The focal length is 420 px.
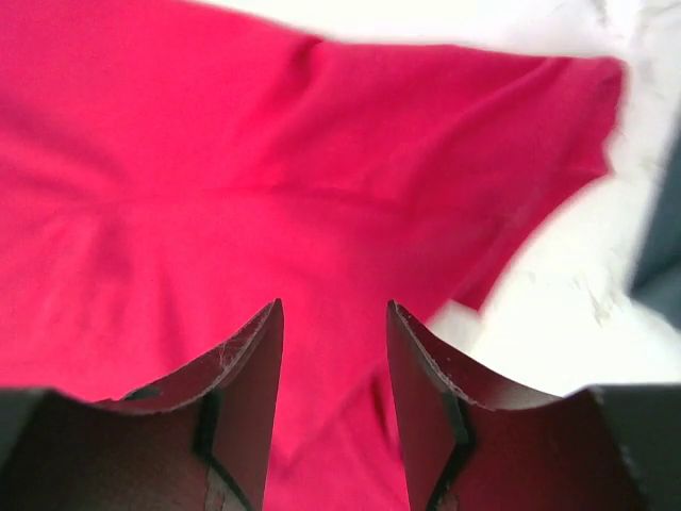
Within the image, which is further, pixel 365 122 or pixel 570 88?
pixel 365 122

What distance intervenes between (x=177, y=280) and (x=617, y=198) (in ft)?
0.71

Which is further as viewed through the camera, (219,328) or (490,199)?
(219,328)

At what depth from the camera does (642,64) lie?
0.567 feet

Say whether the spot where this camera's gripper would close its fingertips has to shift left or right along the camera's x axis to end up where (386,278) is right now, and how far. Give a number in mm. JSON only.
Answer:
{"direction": "right", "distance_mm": 25}

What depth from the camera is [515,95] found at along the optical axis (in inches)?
6.53

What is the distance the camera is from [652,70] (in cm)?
17.3

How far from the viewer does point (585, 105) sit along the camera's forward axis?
0.16 m

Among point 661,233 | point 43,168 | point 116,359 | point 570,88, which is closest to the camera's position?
point 570,88

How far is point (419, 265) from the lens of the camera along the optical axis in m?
0.19

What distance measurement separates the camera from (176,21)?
190 mm

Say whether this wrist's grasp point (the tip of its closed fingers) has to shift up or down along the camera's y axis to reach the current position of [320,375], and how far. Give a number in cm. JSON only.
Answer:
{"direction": "down", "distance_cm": 4.1}

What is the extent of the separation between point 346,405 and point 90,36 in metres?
0.22

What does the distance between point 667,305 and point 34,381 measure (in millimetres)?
342

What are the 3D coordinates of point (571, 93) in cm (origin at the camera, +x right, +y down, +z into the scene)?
(9.1, -6.4, 16.0)

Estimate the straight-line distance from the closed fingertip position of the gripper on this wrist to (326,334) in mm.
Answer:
63

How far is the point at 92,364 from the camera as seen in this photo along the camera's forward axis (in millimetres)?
243

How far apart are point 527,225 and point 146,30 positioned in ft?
0.65

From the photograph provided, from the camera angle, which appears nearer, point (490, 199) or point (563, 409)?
point (563, 409)

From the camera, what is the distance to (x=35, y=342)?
24.5 centimetres

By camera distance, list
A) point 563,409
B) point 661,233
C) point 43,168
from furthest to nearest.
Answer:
point 43,168
point 661,233
point 563,409

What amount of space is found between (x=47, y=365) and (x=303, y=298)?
0.556 ft

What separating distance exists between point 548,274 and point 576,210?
3.2 centimetres

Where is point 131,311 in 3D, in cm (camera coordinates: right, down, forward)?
(-11.2, 3.0, 22.4)

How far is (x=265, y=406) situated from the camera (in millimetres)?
113

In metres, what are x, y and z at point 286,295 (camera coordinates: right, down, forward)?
(-0.026, 0.019, 0.209)

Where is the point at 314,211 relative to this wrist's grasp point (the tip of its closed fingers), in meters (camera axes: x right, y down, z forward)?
(-0.010, -0.042, 0.048)
